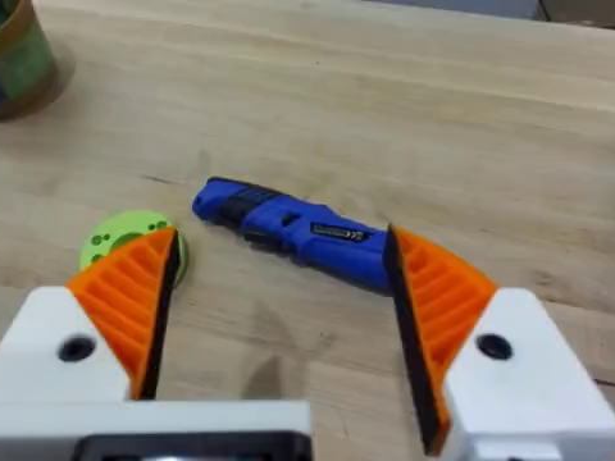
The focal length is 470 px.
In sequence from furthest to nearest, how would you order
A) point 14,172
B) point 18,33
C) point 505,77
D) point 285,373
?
point 505,77
point 14,172
point 18,33
point 285,373

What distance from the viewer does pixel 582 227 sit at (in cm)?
44.1

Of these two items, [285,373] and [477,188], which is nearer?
[285,373]

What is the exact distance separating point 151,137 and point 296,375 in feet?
0.908

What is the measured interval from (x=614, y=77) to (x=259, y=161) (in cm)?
35.6

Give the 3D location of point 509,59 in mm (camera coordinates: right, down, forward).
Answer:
(201, -172, 481)

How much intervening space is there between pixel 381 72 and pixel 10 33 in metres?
0.341

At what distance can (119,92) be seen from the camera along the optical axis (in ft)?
1.554

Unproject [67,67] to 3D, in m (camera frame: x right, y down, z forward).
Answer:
(-0.255, -0.174, 0.479)

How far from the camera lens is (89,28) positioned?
1.603 feet

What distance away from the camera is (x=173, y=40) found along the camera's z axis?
48.7cm

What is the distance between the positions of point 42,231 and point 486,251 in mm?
410

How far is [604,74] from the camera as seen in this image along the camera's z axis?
477 millimetres

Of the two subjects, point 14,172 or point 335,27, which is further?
point 335,27

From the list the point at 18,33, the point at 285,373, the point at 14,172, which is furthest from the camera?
the point at 14,172

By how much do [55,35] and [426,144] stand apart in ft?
1.341

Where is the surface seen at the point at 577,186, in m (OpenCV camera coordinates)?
(0.248, -0.041, 0.451)

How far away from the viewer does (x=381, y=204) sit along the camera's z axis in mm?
444

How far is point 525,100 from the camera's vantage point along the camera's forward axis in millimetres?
471

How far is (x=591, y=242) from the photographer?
1.435 ft

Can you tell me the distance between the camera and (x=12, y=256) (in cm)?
41.5

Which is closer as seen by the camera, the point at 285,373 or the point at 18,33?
the point at 285,373

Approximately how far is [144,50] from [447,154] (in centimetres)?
33.0
